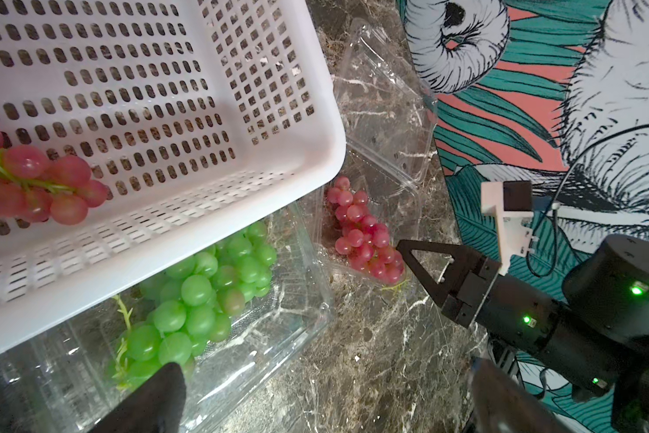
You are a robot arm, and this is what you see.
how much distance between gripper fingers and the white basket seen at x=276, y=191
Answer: 0.122 meters
